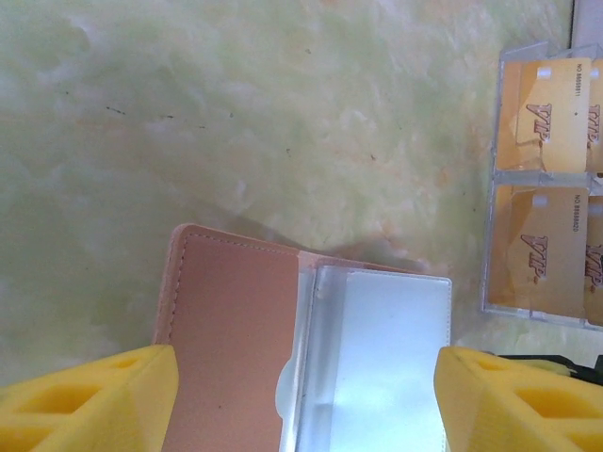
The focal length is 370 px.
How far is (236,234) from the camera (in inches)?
5.55

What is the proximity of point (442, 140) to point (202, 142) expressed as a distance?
0.523ft

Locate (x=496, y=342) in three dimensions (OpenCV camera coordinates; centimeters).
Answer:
(14.3, 8.6, 27.0)

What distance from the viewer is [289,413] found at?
151mm

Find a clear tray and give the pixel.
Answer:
(489, 245)

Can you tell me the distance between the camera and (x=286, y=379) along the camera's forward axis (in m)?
0.149

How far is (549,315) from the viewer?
237mm

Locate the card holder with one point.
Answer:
(236, 348)

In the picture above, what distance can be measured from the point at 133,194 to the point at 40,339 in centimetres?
4.9

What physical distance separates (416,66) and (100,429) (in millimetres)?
224

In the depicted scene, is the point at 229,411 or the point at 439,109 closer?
the point at 229,411

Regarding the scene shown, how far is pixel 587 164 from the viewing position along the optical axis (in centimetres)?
25.2

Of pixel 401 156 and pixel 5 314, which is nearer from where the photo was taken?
pixel 5 314

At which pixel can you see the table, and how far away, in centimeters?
(236, 113), 14.2 centimeters

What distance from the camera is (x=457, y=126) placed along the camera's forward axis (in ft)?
0.795

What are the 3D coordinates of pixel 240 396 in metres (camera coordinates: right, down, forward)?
(-0.021, 0.058, 0.125)

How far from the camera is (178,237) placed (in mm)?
126

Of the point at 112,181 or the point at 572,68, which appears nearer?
the point at 112,181

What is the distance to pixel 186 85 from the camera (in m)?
0.130

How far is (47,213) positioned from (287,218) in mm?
84
